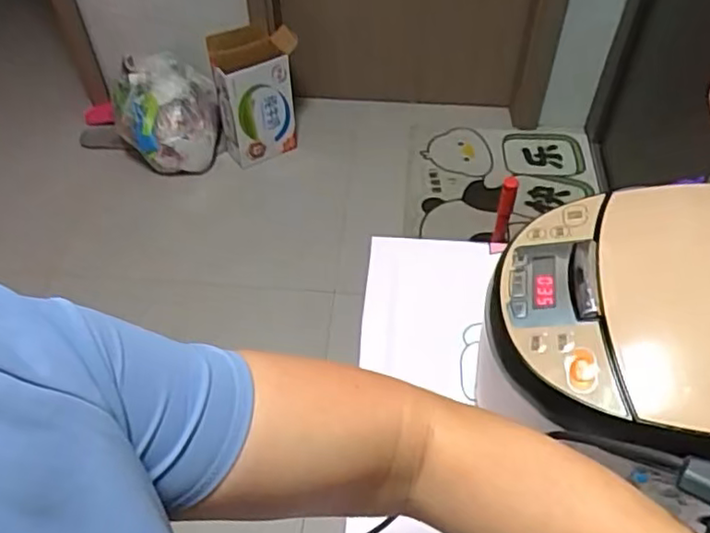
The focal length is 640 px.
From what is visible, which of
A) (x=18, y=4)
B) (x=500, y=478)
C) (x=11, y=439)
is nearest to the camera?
(x=11, y=439)

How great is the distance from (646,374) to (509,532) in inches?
12.05

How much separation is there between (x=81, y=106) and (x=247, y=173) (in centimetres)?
57.6

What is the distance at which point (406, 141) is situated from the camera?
1959mm

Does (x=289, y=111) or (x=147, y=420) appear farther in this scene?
(x=289, y=111)

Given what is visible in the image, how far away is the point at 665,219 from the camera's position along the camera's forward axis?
1.816 ft

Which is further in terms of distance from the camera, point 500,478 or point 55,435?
point 500,478

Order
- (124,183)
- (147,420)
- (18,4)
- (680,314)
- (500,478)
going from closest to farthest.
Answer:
(147,420), (500,478), (680,314), (18,4), (124,183)

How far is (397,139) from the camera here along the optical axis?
6.405 feet

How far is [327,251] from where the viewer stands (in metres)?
1.943

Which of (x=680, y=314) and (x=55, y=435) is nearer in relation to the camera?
(x=55, y=435)

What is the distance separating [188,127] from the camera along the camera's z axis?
71.22 inches

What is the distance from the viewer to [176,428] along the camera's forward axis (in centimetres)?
25.7

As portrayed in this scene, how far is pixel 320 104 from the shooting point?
2.045 metres

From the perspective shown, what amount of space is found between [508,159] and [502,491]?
1.855 metres

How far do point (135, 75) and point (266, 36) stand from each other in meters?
0.409

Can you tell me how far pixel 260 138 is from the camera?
1.909 m

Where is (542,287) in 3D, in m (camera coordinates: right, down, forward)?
(0.147, 0.016, 0.502)

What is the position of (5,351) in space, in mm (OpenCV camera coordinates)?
(-119, 29, 217)

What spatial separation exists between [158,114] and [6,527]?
1.742 metres

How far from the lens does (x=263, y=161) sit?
1.946 metres

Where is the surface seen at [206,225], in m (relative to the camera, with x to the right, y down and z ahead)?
(-0.456, -0.126, 1.959)

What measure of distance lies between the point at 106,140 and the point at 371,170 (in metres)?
0.823
